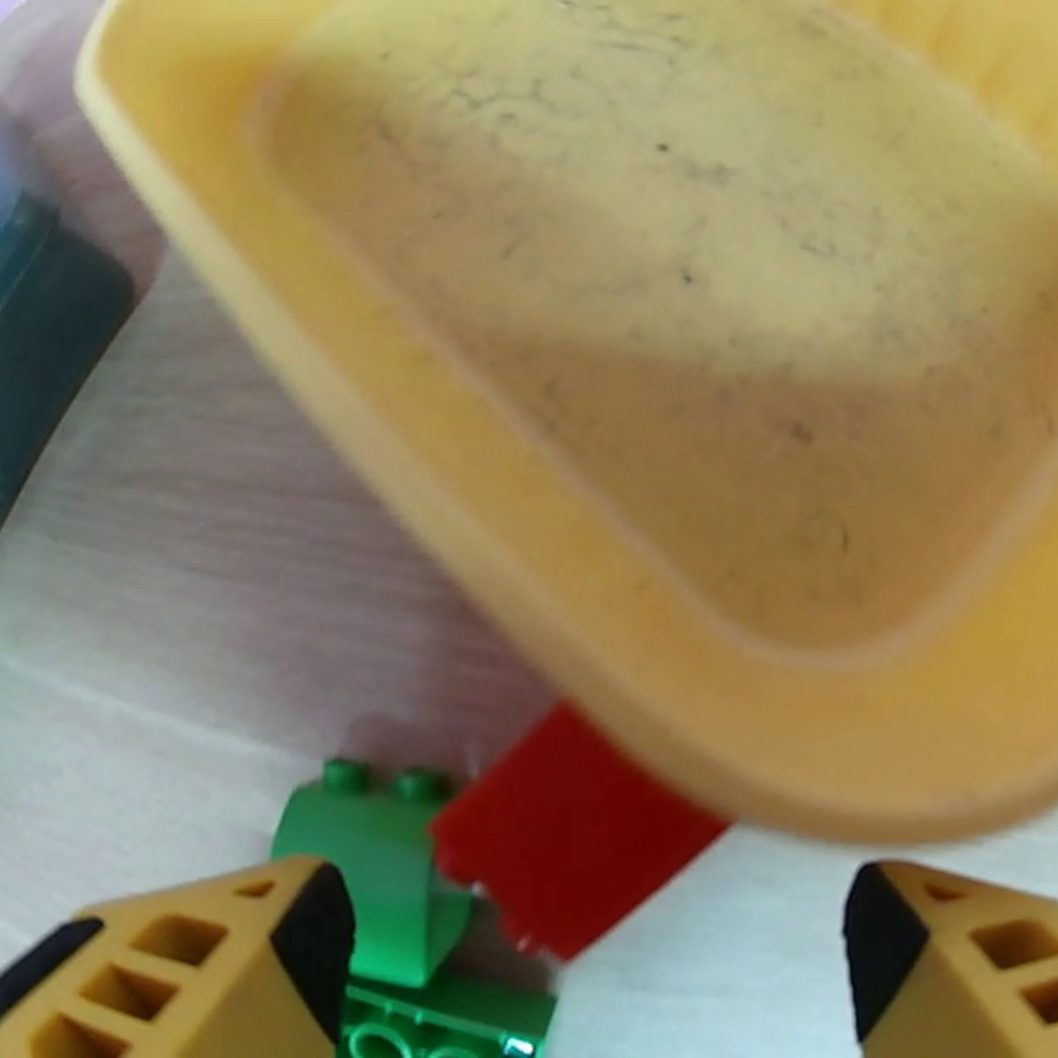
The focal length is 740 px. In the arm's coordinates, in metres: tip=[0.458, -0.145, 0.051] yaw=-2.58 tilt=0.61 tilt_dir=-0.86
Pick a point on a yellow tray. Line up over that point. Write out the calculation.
Yellow tray: at (811, 357)
Going straight down, the gripper lands at: (615, 878)
Gap right in the picture ≈ 0.036 m
Gap up in the picture ≈ 0.089 m
Picture right, in the arm's axes = (cos(yaw), sin(yaw)) = (cos(-2.58), sin(-2.58)) = (-0.846, -0.533)
Picture up, in the arm's axes = (-sin(yaw), cos(yaw)) = (0.533, -0.846)
Move = gap right × picture right + gap up × picture up = 0.036 × (-0.846, -0.533) + 0.089 × (0.533, -0.846) = (0.017, -0.094) m
New position = tip + move = (0.458, -0.145) + (0.017, -0.094) = (0.475, -0.239) m
Length of the move = √(0.017² + (-0.094)²) = 0.096 m
Lined up before moving (within 0.02 m)? 0.096 ≥ 0.02, so no
